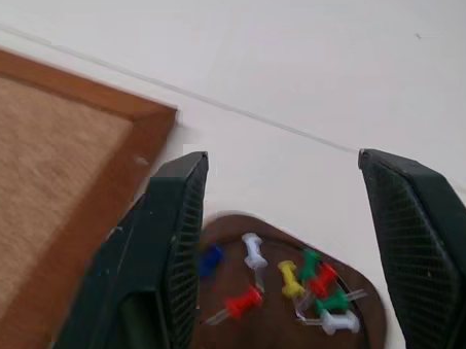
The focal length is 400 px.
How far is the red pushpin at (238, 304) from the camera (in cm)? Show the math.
Real span ~ 2.5 cm
Opposite edges: (205, 323), (259, 294)
Apparent span = sqrt((259 - 205)**2 + (323 - 294)**2) = 61 px
Depth = focal length * real span / apparent span = 400 * 2.5 / 61 = 16.4 cm
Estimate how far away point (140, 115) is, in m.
0.220
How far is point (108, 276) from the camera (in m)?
0.061
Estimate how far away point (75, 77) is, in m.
0.229
